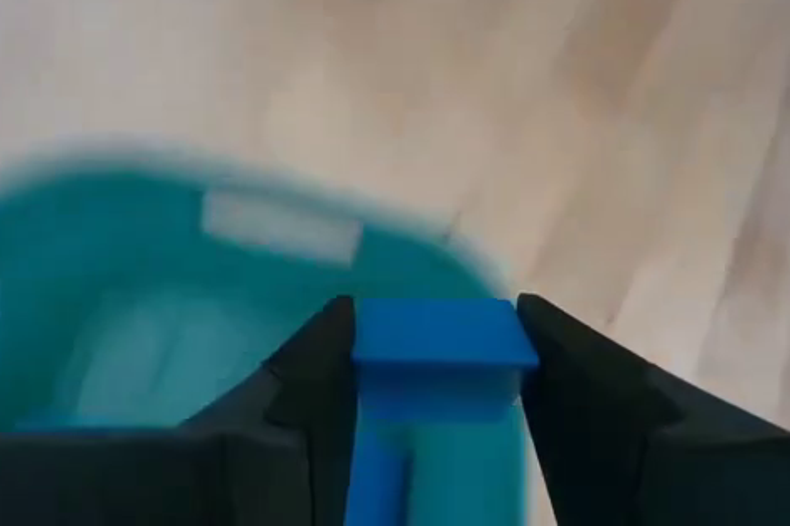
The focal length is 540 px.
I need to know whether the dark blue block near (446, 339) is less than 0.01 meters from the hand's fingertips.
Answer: no
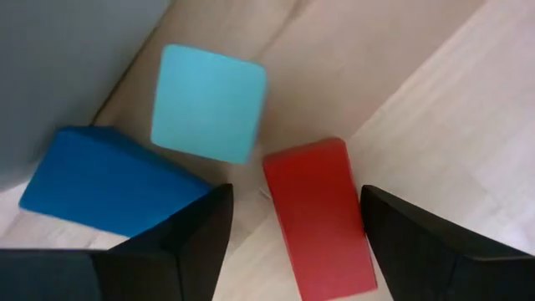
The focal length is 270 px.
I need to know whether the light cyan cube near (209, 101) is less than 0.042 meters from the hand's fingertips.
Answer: no
